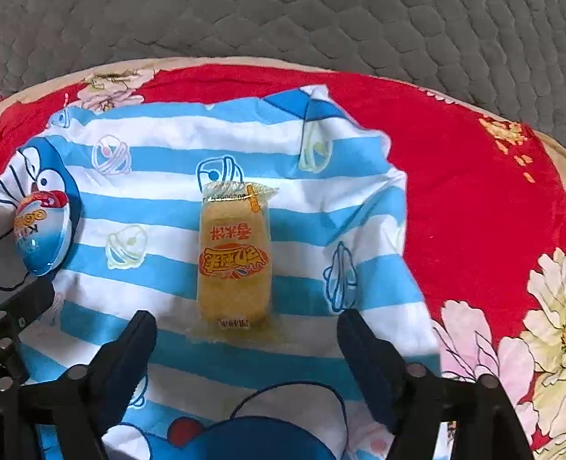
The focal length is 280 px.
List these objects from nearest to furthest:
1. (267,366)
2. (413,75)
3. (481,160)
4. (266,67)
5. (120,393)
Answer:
(120,393), (267,366), (481,160), (266,67), (413,75)

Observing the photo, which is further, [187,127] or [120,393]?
[187,127]

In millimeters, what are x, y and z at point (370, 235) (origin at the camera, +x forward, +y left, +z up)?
(129, -42, -2)

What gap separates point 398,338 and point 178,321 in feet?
0.380

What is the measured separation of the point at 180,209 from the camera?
0.182 m

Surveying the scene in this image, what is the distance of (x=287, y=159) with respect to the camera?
17.4 cm

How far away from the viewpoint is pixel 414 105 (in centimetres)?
24.9

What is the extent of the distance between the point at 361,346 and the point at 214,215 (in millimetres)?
106

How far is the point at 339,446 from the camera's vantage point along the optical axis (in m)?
0.109

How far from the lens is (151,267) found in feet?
0.528

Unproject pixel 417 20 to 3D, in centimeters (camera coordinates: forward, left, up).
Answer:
(27.8, -19.8, 28.9)

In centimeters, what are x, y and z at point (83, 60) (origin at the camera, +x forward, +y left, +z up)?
(30.5, 31.1, 28.1)

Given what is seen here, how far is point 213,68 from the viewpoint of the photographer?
27.6cm

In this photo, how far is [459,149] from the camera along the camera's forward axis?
8.67 inches

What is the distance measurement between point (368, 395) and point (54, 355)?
0.185 m

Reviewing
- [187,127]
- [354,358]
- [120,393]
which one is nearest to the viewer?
[120,393]

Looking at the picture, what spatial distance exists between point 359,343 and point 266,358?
67mm

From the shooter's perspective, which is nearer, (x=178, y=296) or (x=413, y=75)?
(x=178, y=296)

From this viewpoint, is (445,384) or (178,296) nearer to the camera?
(445,384)

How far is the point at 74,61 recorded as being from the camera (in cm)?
30.3

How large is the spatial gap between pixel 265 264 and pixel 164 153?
0.105m

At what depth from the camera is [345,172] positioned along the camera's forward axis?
0.487 ft

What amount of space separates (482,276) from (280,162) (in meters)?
0.164
